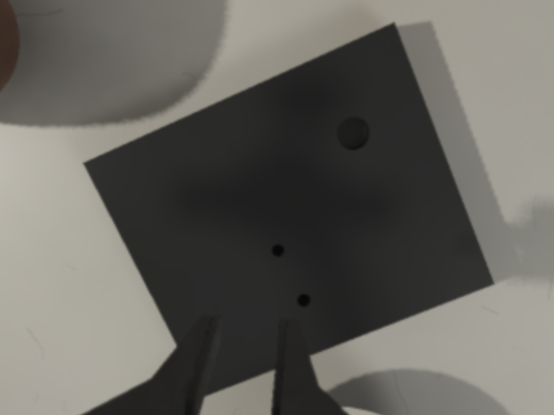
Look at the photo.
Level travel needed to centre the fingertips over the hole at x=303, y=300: 1 inch
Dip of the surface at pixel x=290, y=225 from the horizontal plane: 0°
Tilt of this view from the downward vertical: 12°
